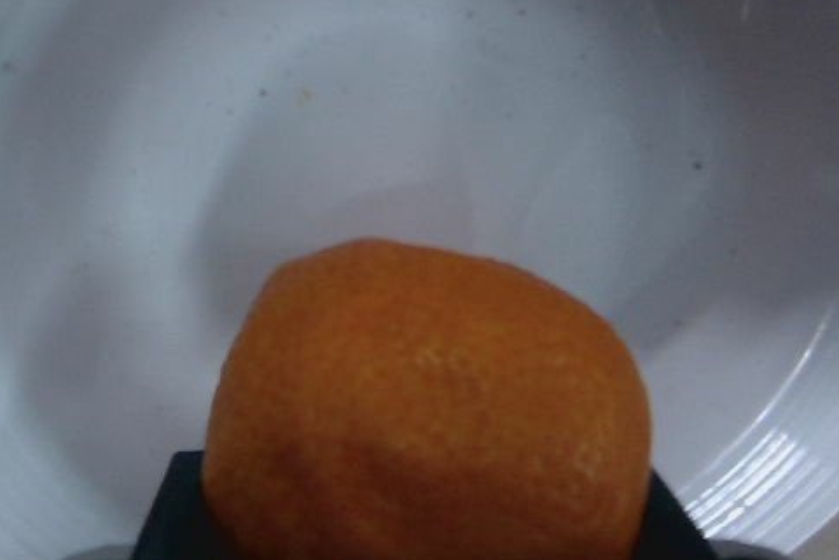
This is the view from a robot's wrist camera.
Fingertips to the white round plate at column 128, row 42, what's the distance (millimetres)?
99
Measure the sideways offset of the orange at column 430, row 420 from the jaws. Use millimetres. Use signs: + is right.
2
